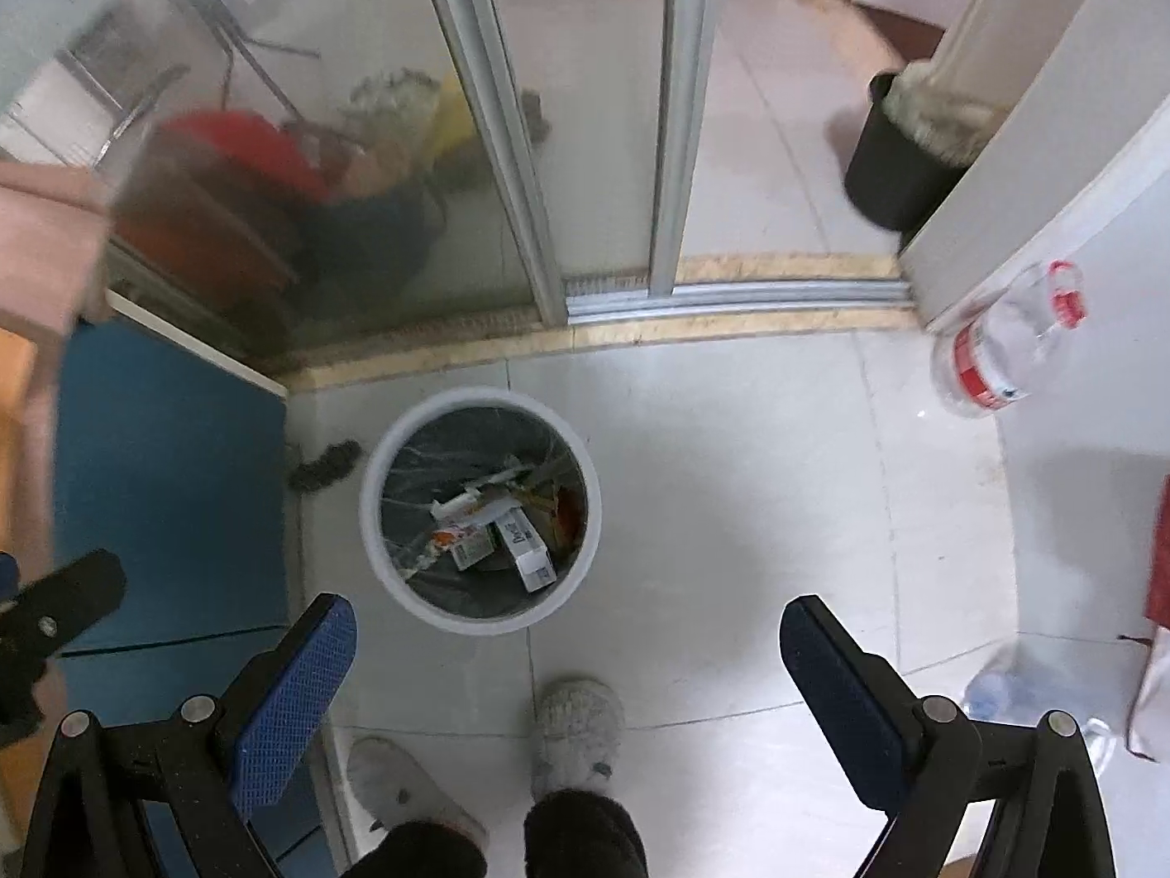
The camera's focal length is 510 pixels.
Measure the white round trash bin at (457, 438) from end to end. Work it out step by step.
Physical size ≈ 25.4 cm
Edge pixels: (480, 387), (480, 635)
Size in pixels = 635 - 387 = 248 px
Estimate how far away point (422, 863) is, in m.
0.476
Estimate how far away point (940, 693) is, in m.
0.644
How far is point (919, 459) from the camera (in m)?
0.727
